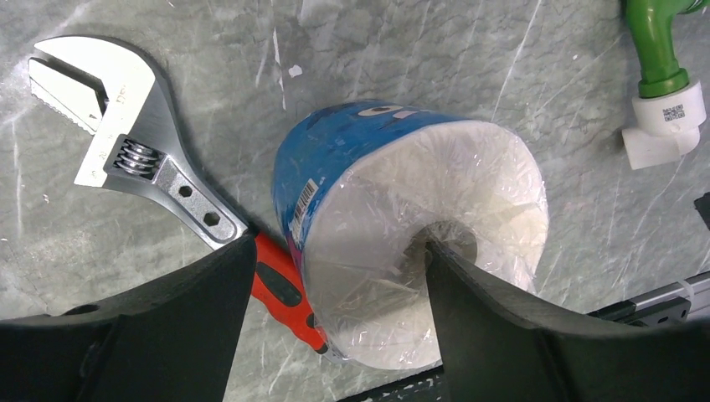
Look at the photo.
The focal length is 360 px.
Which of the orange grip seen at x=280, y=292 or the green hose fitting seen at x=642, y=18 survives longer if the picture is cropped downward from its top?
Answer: the orange grip
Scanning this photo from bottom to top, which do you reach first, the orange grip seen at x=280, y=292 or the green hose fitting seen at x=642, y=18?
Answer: the orange grip
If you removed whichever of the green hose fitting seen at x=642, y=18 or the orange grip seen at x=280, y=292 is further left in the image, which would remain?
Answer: the green hose fitting
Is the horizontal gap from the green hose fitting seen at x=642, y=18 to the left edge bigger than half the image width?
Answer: yes
